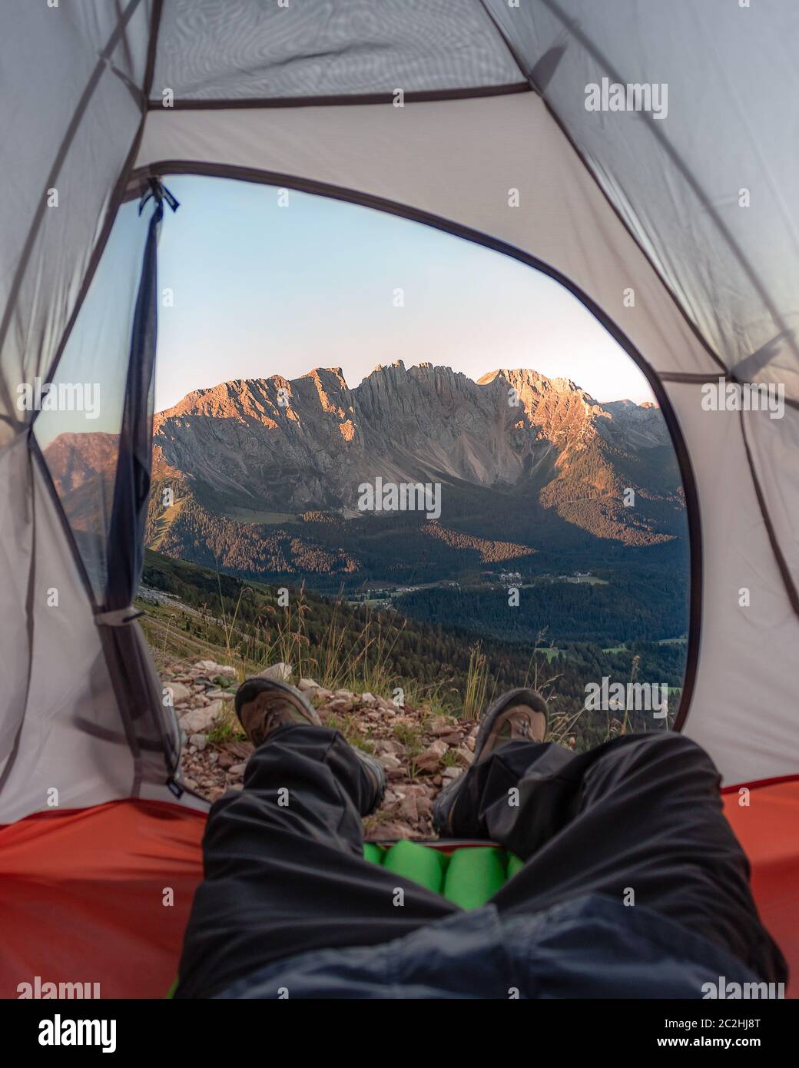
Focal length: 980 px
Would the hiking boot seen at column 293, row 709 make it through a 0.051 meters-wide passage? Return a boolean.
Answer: false
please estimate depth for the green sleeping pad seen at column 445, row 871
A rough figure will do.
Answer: approx. 1.1 meters
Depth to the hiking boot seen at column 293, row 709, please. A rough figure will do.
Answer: approx. 1.3 meters
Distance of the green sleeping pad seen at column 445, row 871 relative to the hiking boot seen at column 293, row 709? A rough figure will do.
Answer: approx. 0.3 meters
